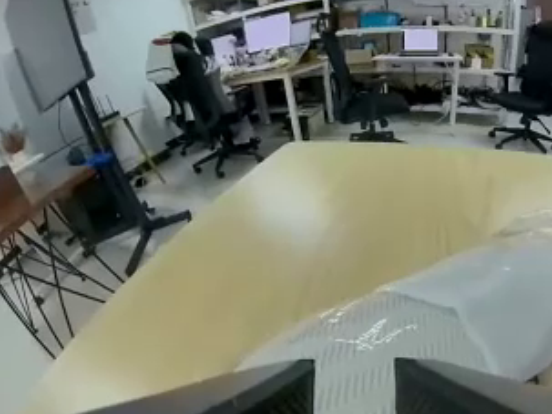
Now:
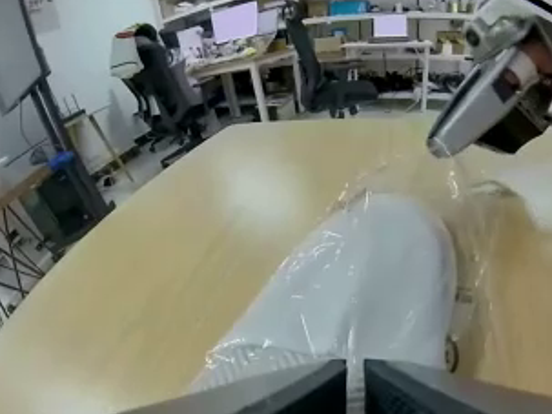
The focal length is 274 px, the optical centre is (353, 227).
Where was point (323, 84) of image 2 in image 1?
[353, 96]
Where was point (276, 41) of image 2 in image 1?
[308, 51]
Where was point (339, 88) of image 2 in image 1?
[371, 101]
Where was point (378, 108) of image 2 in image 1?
[407, 121]
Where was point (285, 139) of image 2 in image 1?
[348, 160]
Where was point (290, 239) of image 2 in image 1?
[380, 260]
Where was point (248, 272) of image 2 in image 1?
[348, 288]
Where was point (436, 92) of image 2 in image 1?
[464, 105]
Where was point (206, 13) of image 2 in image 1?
[239, 22]
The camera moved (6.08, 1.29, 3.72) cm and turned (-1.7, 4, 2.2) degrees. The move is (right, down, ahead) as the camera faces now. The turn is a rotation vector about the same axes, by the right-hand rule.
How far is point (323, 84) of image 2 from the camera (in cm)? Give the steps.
Same point in image 1: (353, 96)
Lens distortion: too large to triangulate
Depth by eye ≈ 199.7 cm
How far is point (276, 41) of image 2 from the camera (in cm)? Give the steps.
Same point in image 1: (308, 51)
Lens distortion: too large to triangulate
Depth by eye ≈ 236.1 cm
